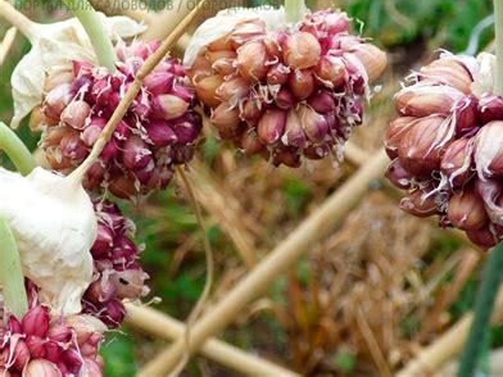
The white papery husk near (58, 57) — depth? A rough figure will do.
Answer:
It's roughly 41 centimetres from the lens.
